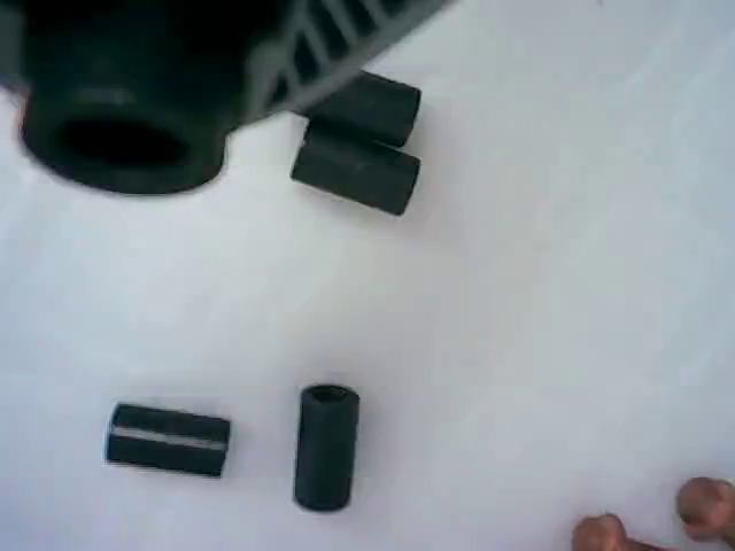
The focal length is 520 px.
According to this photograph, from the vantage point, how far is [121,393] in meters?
0.303

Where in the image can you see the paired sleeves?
[356,172]

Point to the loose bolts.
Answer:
[326, 454]

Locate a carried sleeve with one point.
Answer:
(122, 138)
